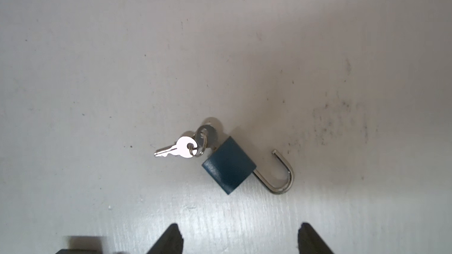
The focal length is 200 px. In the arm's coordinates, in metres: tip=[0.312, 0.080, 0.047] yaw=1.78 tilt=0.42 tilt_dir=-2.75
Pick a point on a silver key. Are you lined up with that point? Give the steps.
Silver key: pixel (180, 149)
Where the gripper would land: (242, 197)
Gap right in the picture: about -0.042 m
Gap up in the picture: about 0.030 m
Picture right, in the arm's axes = (cos(yaw), sin(yaw)) = (cos(1.78), sin(1.78)) = (-0.208, 0.978)
Picture up, in the arm's axes = (-sin(yaw), cos(yaw)) = (-0.978, -0.208)
Move = gap right * picture right + gap up * picture up = -0.042 * (-0.208, 0.978) + 0.030 * (-0.978, -0.208) = (-0.021, -0.047) m
New position = tip + move = (0.312, 0.080) + (-0.021, -0.047) = (0.291, 0.033) m
Distance to move = sqrt((-0.021)^2 + (-0.047)^2) = 0.051 m
Lined up (within 0.02 m)? 0.051 >= 0.02, so no
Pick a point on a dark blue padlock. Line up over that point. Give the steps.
Dark blue padlock: pixel (230, 166)
Where the gripper would land: (242, 197)
Gap right in the picture: about -0.008 m
Gap up in the picture: about 0.022 m
Picture right, in the arm's axes = (cos(yaw), sin(yaw)) = (cos(1.78), sin(1.78)) = (-0.208, 0.978)
Picture up, in the arm's axes = (-sin(yaw), cos(yaw)) = (-0.978, -0.208)
Move = gap right * picture right + gap up * picture up = -0.008 * (-0.208, 0.978) + 0.022 * (-0.978, -0.208) = (-0.020, -0.012) m
New position = tip + move = (0.312, 0.080) + (-0.020, -0.012) = (0.292, 0.068) m
Distance to move = sqrt((-0.020)^2 + (-0.012)^2) = 0.023 m
Lined up to begin with (within 0.02 m)? 0.023 >= 0.02, so no
